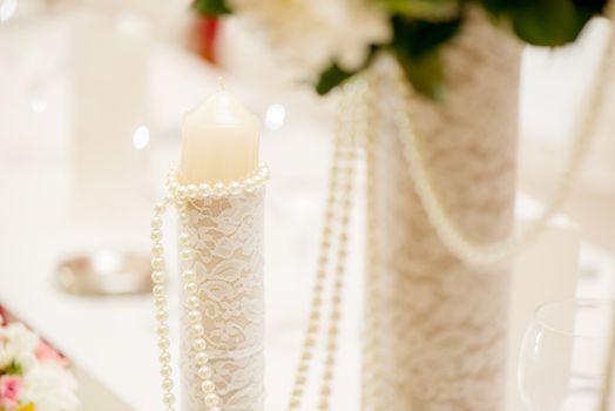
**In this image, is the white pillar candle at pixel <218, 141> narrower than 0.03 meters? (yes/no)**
No.

